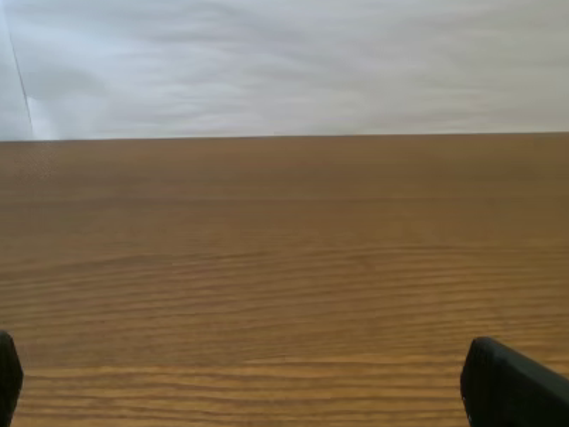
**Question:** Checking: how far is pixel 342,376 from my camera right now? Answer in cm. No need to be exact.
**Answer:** 31 centimeters.

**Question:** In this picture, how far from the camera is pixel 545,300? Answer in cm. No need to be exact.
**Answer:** 39 centimeters.

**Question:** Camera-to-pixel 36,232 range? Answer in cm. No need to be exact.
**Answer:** 42 centimeters.

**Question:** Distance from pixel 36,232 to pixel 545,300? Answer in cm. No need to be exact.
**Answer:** 45 centimeters.

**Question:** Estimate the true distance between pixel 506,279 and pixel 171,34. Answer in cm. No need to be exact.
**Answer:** 44 centimeters.

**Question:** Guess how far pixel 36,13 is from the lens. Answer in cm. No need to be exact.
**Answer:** 51 centimeters.

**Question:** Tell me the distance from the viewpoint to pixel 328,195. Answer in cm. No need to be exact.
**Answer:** 51 centimeters.

